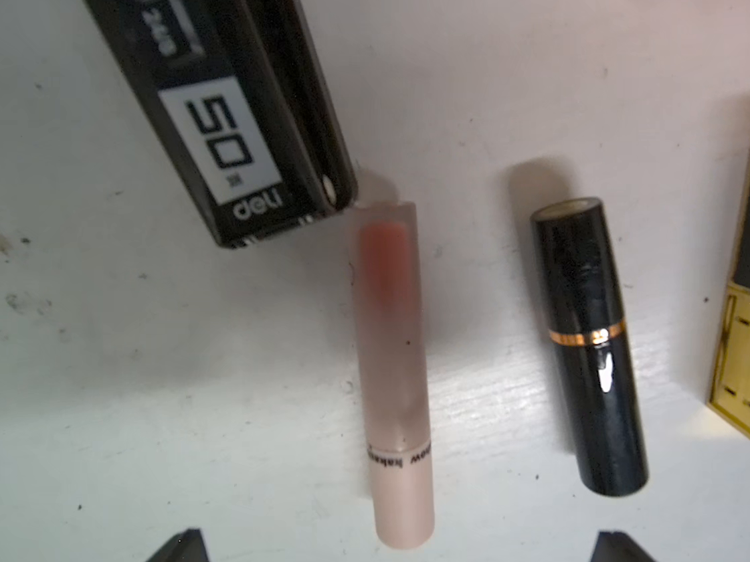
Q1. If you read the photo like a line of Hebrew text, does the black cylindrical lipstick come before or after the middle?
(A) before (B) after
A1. A

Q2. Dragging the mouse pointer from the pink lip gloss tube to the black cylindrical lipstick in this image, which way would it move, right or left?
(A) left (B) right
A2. B

